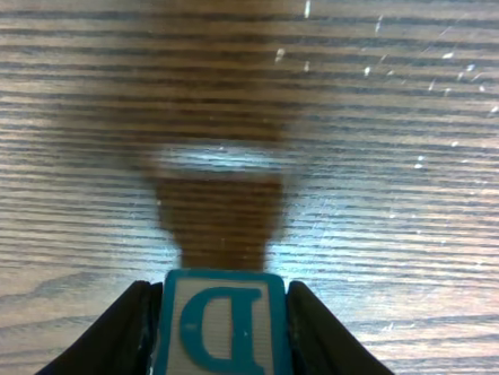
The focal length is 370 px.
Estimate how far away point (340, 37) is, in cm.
8.0
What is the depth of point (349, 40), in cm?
8.0
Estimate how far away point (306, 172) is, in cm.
9.6
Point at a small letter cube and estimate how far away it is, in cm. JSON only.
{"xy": [224, 333], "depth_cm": 8.3}
